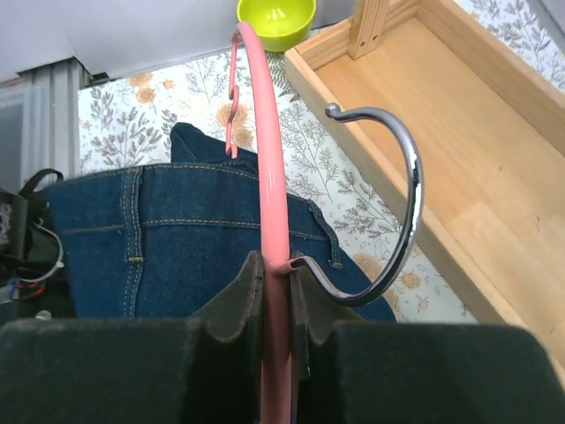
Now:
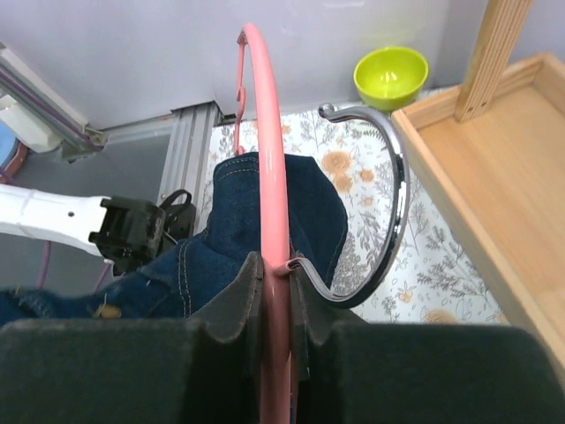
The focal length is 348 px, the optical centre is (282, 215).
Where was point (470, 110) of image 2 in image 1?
[362, 45]
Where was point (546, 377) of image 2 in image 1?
on the gripper
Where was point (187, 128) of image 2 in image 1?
[45, 94]
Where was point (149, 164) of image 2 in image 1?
[0, 144]
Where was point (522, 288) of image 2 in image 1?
[432, 217]
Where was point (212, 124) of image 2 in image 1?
[77, 87]
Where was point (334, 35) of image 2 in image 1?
out of view
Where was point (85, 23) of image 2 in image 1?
out of view
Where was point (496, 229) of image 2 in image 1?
[401, 164]
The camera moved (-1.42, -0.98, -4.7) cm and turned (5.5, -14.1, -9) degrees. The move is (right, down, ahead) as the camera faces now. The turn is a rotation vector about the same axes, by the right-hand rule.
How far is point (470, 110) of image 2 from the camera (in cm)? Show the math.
Same point in image 1: (362, 45)
Lens distortion: small
With the camera's turn undone = (362, 45) rotated by (-5.5, 14.1, 9) degrees = (479, 92)
Shift in y = 92 - 110 = -18 px
Pixels from centre = 92 - 215 = -123 px
Depth = (focal length × move down - pixels from centre × move ahead) / shift = (348 × (-0.98) - (-123) × (-4.7)) / (-18) = (-341.04 - 578.1) / (-18) = -919.14 / (-18) = 51.1 cm
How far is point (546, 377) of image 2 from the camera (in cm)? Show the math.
Same point in image 1: it moves with the camera, so can't triangulate
Depth by eye ≈ 3.1 cm
